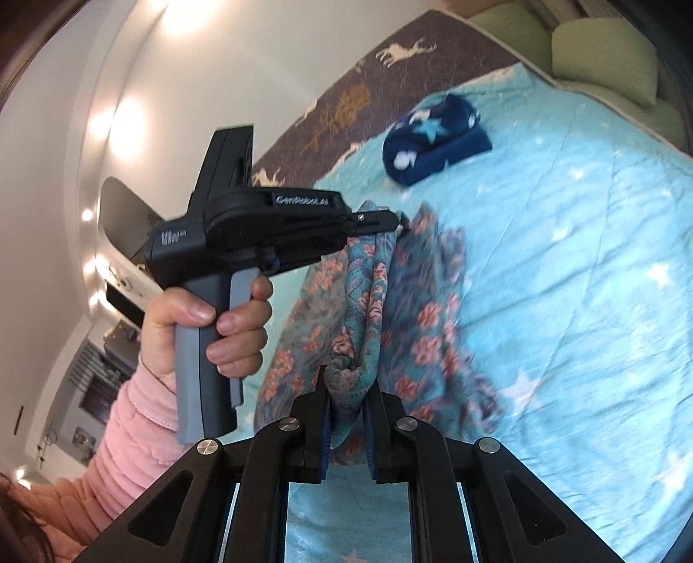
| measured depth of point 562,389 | 10.7 centimeters |
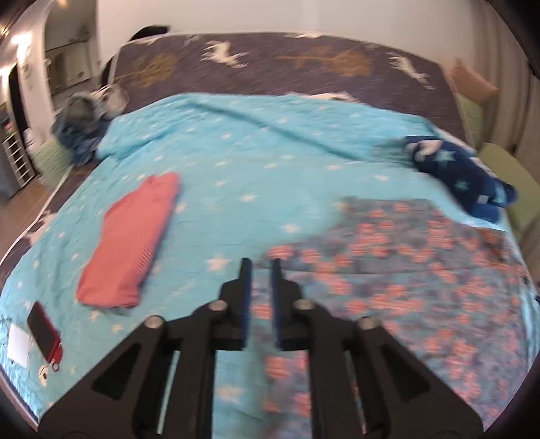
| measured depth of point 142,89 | 75.9 centimeters |
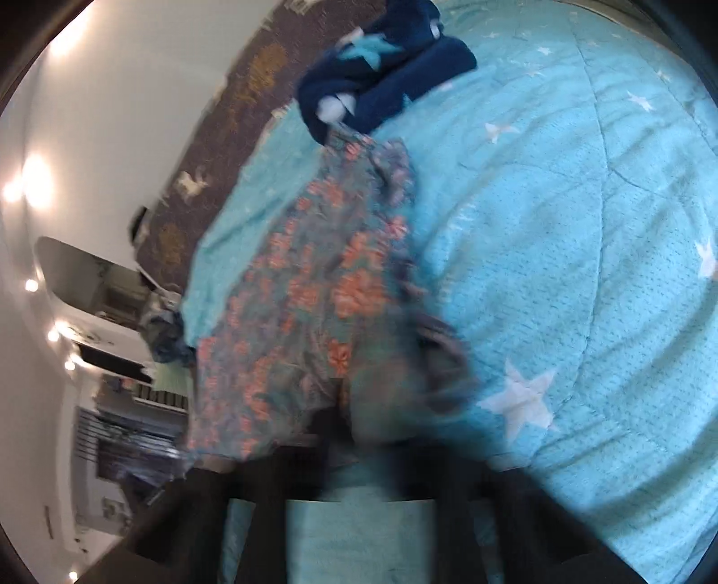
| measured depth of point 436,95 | 18.3 centimeters |
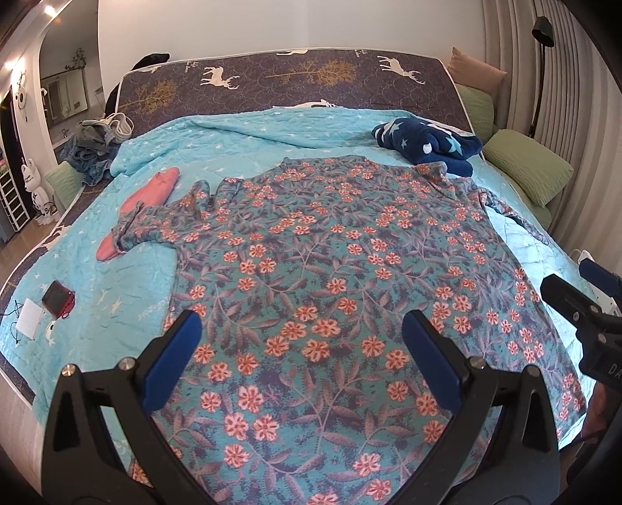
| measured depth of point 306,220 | 31.8 centimeters |
